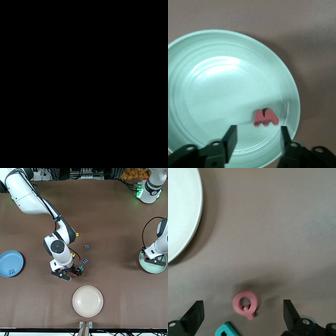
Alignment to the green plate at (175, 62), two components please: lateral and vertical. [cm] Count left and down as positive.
[11, -9]
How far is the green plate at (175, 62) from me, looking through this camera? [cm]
17
